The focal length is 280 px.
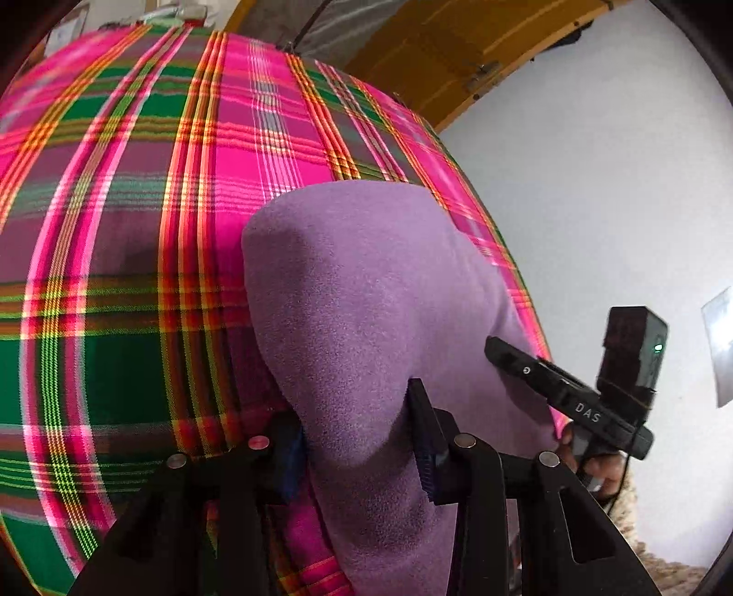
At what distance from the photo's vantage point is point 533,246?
884mm

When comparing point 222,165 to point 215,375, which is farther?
point 222,165

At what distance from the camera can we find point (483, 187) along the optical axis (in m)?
1.01

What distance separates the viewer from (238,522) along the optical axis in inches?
1.89

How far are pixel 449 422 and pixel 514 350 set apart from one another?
4.52 inches

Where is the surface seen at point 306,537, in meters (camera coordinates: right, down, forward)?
(-0.027, 0.101, 0.098)

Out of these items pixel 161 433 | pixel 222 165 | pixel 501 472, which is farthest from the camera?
pixel 222 165

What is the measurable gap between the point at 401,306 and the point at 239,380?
0.08 metres

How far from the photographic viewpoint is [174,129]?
0.14 metres

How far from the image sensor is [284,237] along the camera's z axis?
0.378 feet

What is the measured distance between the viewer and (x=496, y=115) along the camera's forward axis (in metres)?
0.88

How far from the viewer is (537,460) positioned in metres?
0.07

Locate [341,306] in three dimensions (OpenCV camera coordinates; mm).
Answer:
(-9, -4, 113)

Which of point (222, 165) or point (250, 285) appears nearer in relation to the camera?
point (250, 285)

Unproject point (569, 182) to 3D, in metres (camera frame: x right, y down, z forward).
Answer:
(0.730, -0.474, 0.727)

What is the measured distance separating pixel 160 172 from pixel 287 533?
0.687 feet

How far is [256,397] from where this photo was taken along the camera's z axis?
0.12m

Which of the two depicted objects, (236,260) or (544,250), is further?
(544,250)

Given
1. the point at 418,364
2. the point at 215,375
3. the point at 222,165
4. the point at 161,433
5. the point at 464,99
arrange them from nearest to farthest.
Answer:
1. the point at 161,433
2. the point at 215,375
3. the point at 418,364
4. the point at 222,165
5. the point at 464,99

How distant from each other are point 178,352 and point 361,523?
0.344 ft

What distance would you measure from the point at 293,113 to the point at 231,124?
8.5 centimetres

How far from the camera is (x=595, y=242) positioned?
696 mm

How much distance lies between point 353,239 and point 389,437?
0.289 ft
